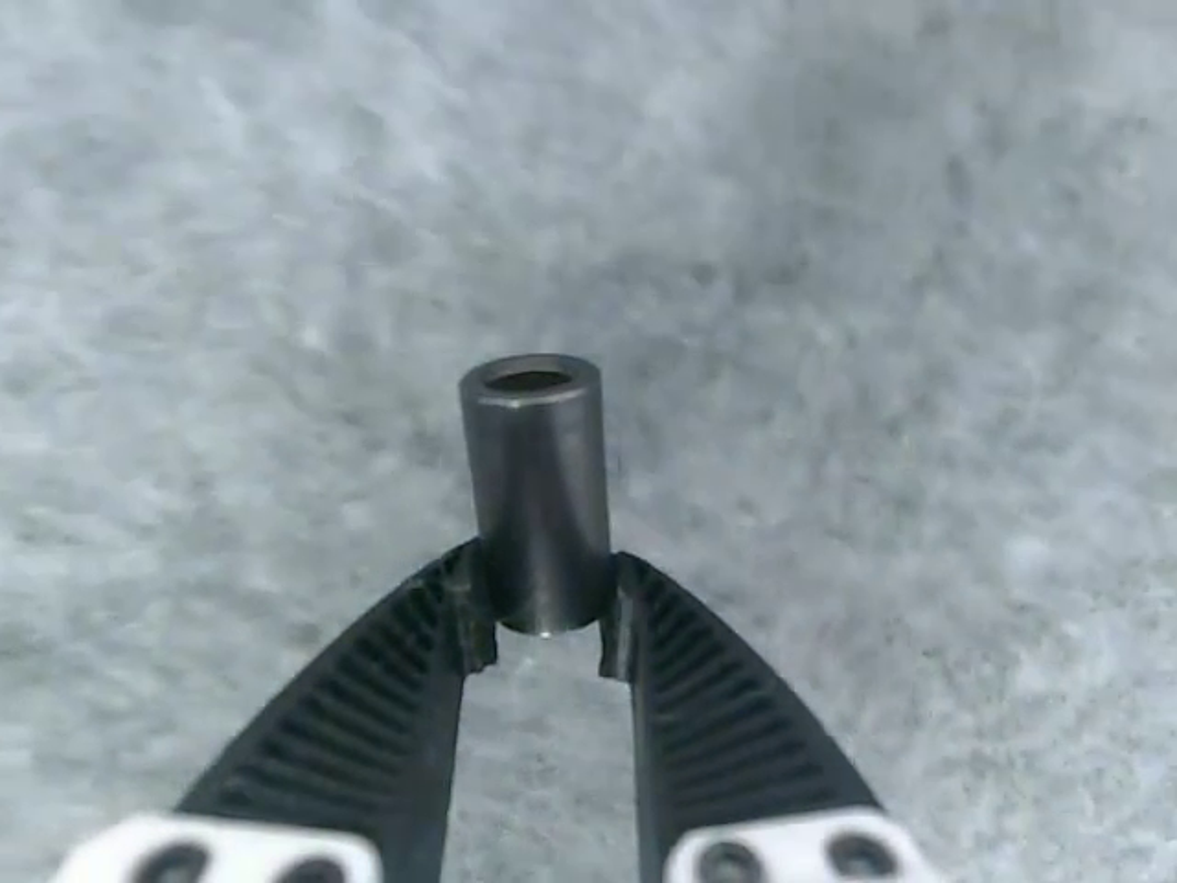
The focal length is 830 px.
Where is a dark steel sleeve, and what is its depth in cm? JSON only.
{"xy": [534, 418], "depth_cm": 10.1}
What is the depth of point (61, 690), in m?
0.140
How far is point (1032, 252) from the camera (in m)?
0.131
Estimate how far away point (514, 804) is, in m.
0.152
